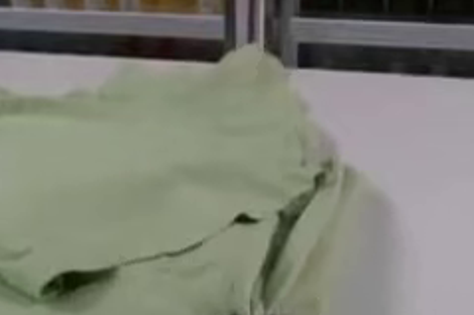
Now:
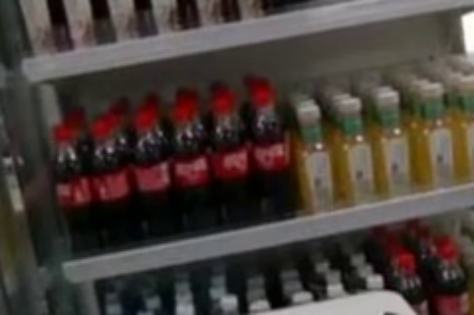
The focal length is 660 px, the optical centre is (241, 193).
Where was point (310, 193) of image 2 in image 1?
out of view
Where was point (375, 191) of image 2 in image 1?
out of view
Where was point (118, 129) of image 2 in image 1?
out of view
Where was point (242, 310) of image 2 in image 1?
hidden
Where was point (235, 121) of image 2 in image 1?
out of view
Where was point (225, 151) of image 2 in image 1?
out of view
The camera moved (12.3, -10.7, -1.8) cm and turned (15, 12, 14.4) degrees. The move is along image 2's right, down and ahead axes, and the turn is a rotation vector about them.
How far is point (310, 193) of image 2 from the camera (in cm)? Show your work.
In image 1: out of view, so can't triangulate
Estimated depth ≈ 117.4 cm
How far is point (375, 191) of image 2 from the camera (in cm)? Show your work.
In image 1: out of view, so can't triangulate
Estimated depth ≈ 119.0 cm
